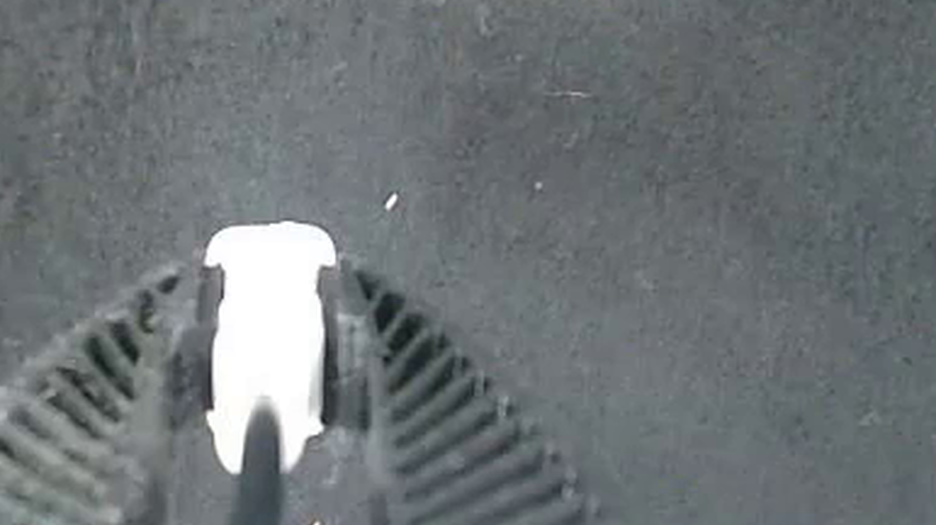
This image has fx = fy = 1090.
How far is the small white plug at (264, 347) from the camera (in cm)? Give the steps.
Physical size: about 1.3 cm
Edge pixels: (211, 348), (325, 346)
Apparent size = sqrt((325 - 211)^2 + (348 - 346)^2) = 114 px
Depth = focal length * physical size / apparent size = 1090 * 1.3 / 114 = 12.4 cm
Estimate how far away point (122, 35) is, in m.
0.172
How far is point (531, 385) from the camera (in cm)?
18.4
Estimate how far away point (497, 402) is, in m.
0.103
